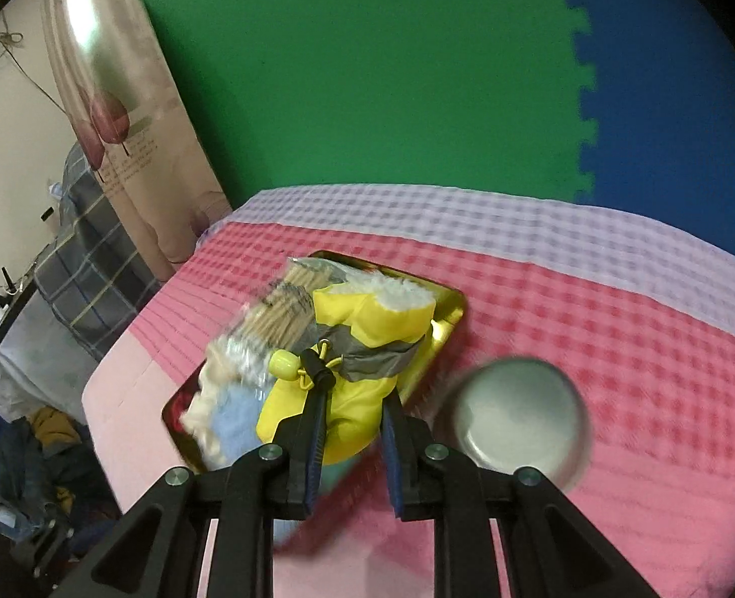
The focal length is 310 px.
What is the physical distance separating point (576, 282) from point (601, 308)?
4.0cm

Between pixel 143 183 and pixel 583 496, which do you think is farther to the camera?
pixel 143 183

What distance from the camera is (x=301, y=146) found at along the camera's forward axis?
569mm

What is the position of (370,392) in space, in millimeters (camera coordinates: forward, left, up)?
(112, -1, -35)

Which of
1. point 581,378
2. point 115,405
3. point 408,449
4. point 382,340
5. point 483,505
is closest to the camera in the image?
point 483,505

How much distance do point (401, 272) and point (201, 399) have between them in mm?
189

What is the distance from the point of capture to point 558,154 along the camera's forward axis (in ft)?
1.146

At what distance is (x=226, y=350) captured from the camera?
197 mm

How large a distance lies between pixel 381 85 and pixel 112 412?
63.9cm

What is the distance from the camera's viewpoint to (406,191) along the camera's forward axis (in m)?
0.450

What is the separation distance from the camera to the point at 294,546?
175mm

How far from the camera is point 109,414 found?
0.305 m

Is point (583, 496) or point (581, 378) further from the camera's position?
point (581, 378)

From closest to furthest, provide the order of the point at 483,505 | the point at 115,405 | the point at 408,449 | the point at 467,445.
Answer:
the point at 483,505
the point at 408,449
the point at 467,445
the point at 115,405

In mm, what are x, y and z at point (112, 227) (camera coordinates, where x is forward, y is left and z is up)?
(609, 682, 208)

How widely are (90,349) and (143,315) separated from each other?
0.484 metres

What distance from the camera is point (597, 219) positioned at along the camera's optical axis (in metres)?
0.316

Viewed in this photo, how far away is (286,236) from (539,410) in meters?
0.406

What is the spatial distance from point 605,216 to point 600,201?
0.054m

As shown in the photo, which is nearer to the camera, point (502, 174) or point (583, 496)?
point (583, 496)

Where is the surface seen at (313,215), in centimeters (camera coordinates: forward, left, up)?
(47.3, 8.4, 13.3)

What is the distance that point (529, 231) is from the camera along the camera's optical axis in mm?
334

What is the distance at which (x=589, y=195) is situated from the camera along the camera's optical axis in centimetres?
35.5
